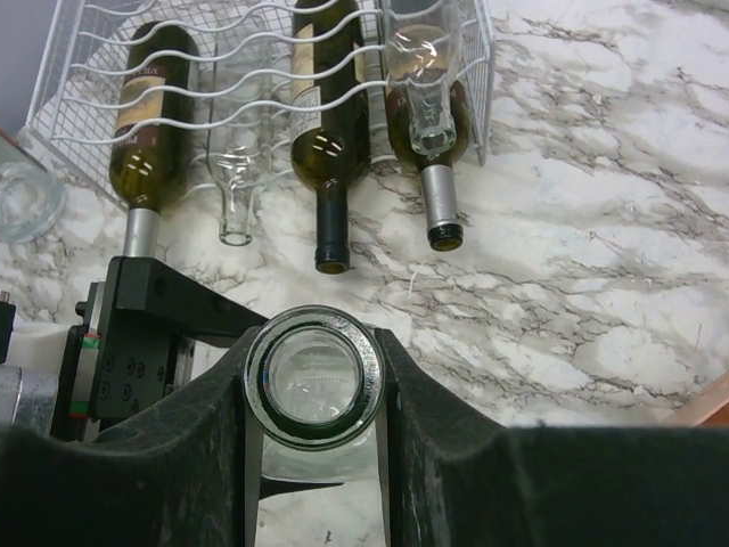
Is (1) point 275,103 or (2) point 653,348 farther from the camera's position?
(1) point 275,103

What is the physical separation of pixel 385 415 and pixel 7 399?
101 mm

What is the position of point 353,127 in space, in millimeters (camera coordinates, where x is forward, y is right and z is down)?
(430, -10, -127)

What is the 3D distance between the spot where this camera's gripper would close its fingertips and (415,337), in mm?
278

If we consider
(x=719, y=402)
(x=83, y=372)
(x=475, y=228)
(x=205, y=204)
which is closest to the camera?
(x=83, y=372)

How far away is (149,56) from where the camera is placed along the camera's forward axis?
488 millimetres

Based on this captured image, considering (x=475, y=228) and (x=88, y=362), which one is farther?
(x=475, y=228)

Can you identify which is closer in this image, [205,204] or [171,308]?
[171,308]

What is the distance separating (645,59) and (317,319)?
1.748 ft

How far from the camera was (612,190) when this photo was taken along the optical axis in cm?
44.8

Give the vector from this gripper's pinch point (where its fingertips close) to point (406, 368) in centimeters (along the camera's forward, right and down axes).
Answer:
(-4.0, 2.1, 0.1)

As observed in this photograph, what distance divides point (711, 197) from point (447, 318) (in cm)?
24.9

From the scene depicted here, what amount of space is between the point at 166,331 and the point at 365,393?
0.123 metres

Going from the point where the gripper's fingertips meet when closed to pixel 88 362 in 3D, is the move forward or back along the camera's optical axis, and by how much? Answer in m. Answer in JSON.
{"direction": "forward", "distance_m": 0.024}

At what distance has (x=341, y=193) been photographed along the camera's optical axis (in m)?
0.427

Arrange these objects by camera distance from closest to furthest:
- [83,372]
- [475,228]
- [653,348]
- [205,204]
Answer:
[83,372], [653,348], [475,228], [205,204]

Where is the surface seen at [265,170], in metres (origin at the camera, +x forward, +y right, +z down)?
(0.508, -0.102, -0.106)

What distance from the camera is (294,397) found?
0.107 metres

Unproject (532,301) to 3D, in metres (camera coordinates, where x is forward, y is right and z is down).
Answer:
(0.417, 0.139, 0.023)

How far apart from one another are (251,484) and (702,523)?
0.097 m

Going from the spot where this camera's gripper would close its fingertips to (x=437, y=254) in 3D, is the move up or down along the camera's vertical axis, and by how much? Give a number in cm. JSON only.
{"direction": "up", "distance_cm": 3.7}

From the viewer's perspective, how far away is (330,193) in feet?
1.393

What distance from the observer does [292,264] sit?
0.464 m

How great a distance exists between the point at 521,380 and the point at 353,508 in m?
0.163

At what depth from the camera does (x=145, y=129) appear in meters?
0.454

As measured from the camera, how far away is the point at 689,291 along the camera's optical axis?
0.403 m

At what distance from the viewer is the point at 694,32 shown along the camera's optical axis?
50.6 cm
